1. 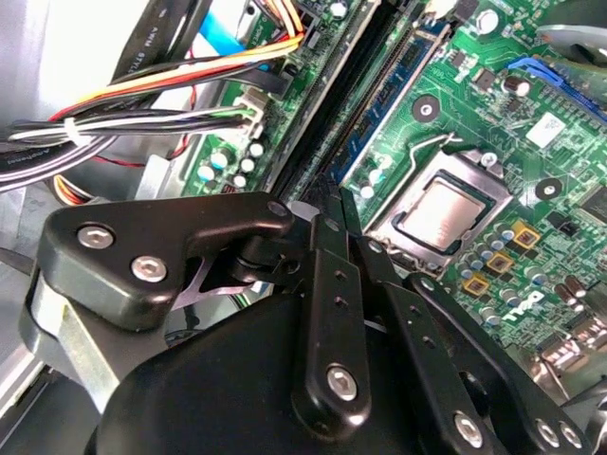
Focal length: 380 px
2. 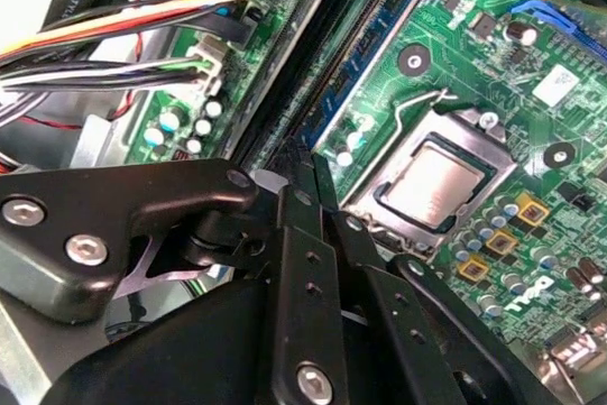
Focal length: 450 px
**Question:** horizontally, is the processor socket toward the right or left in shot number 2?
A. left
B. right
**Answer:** B

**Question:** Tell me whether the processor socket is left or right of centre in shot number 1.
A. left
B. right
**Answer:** B

